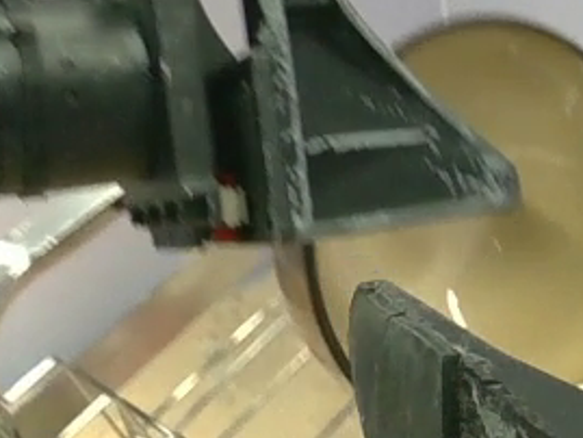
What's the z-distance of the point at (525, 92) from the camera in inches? about 12.1 inches
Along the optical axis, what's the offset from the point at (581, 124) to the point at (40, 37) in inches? about -2.3 inches
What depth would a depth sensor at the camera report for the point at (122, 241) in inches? about 33.9 inches
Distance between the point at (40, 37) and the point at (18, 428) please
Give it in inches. about 5.6 inches
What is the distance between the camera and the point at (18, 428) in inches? about 12.5 inches
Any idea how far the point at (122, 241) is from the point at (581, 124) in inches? about 24.0 inches
